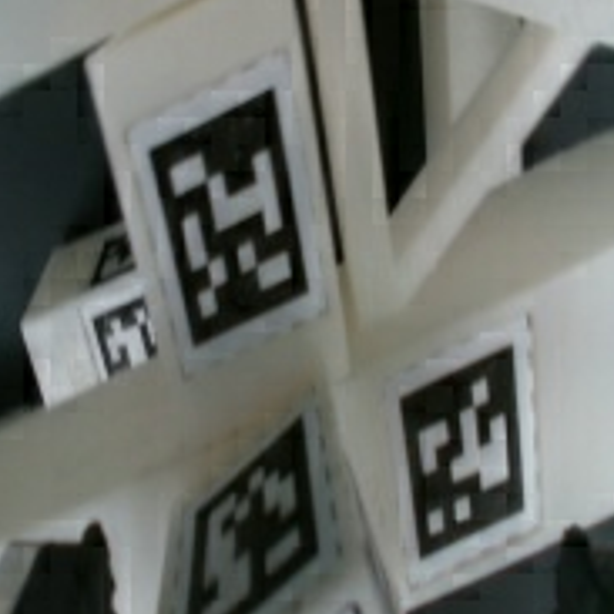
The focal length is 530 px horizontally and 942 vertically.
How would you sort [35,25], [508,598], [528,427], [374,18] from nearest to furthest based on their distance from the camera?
[35,25] → [528,427] → [374,18] → [508,598]

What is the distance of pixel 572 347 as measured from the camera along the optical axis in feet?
0.31

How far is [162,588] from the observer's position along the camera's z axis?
0.08m

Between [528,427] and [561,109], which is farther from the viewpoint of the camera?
[561,109]

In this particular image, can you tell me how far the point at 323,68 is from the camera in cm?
8.8

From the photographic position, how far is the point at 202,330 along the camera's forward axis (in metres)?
0.09

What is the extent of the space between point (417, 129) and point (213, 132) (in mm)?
113

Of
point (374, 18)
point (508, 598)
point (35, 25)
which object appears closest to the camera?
point (35, 25)

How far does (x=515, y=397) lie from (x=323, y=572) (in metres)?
0.05

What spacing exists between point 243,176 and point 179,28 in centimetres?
1.5

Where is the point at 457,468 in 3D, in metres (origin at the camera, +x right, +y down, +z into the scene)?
(0.027, 0.016, 0.097)

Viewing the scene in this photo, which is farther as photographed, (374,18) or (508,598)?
(508,598)

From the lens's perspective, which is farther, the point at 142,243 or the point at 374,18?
the point at 374,18

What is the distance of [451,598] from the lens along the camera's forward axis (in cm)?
22.2

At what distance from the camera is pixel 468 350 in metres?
0.09

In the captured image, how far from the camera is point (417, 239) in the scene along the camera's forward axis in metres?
0.10

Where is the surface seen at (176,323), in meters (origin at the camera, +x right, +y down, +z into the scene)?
(-0.022, 0.002, 0.087)

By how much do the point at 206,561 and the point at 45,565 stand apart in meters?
0.02

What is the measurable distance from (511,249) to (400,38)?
0.276ft

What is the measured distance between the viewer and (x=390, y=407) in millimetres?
93

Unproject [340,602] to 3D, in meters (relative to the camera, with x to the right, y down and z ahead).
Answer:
(0.004, 0.019, 0.062)

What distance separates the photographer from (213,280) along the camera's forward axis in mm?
86

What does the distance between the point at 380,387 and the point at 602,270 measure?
1.53 inches
